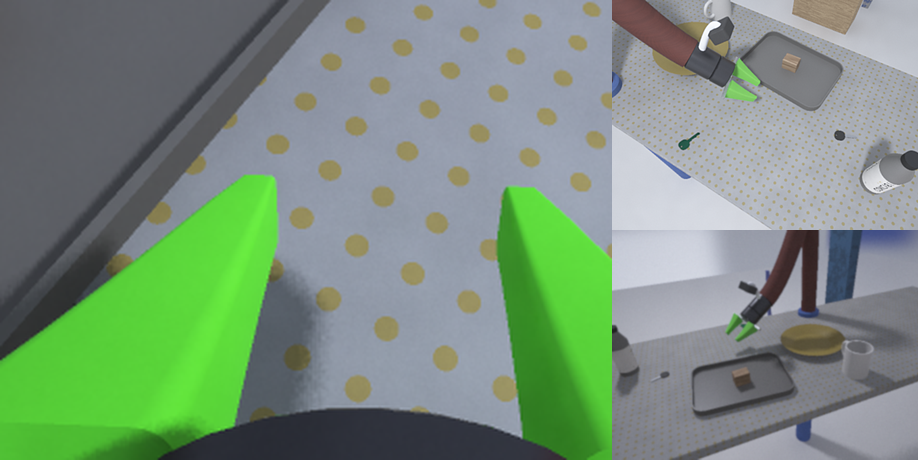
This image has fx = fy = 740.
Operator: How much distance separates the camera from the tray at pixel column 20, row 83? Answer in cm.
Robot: 22.1
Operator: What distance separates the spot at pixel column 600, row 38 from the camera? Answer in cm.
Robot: 24.6
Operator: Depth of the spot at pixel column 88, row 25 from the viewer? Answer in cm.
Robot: 23.0
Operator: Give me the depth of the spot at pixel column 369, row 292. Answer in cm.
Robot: 20.6
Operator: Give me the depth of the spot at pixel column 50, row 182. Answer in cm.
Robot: 21.0
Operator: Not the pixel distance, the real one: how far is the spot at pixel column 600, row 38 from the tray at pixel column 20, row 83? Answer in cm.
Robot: 18.7
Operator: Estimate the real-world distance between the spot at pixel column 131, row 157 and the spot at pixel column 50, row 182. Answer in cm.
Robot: 2.2
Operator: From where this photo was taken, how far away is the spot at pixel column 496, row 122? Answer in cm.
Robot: 22.9
